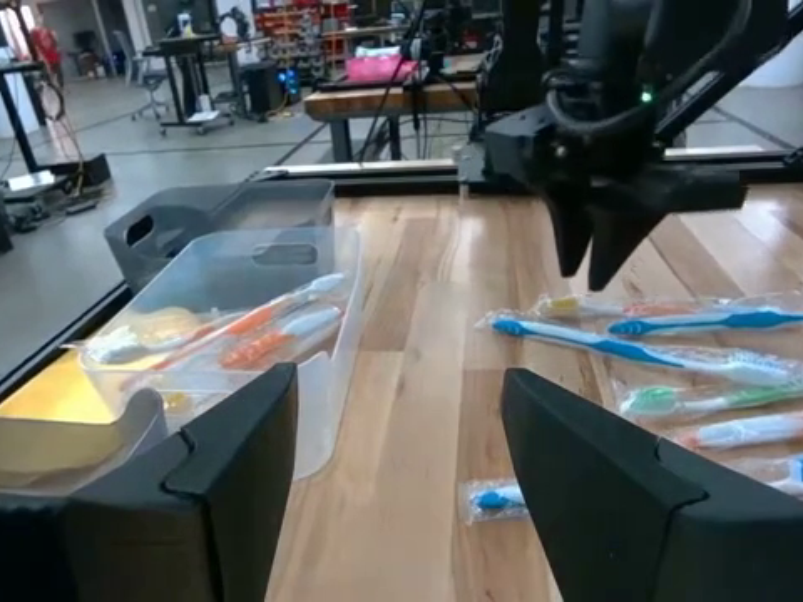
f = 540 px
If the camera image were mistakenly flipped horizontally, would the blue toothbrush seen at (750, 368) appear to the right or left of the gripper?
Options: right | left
left
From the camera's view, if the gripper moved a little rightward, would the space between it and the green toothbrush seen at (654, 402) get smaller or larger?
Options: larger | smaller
smaller
